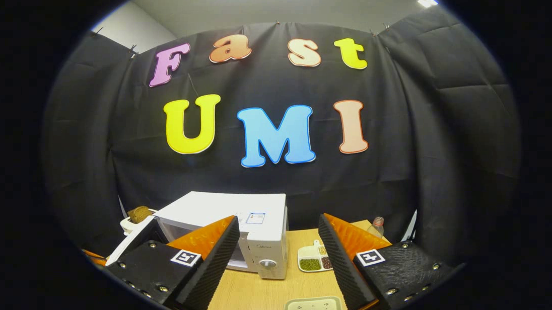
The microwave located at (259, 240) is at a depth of 0.31 m.
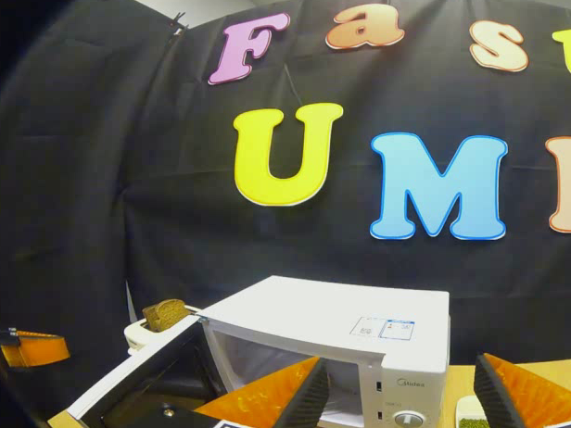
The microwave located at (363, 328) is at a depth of 0.39 m.
